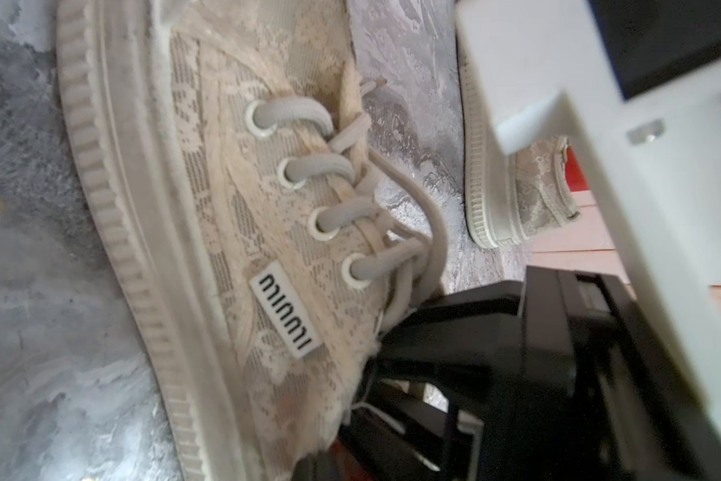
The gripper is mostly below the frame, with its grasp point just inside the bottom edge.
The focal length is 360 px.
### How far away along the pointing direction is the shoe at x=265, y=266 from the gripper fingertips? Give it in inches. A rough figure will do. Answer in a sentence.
The fingertips would come level with the shoe at x=265, y=266 after a forward move of 1 inch.

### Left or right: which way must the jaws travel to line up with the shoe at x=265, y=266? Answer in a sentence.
To grasp the shoe at x=265, y=266, the jaws have to slide left.

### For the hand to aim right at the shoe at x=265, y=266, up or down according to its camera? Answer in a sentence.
In the camera picture, the vertical way to aim at the shoe at x=265, y=266 is up.

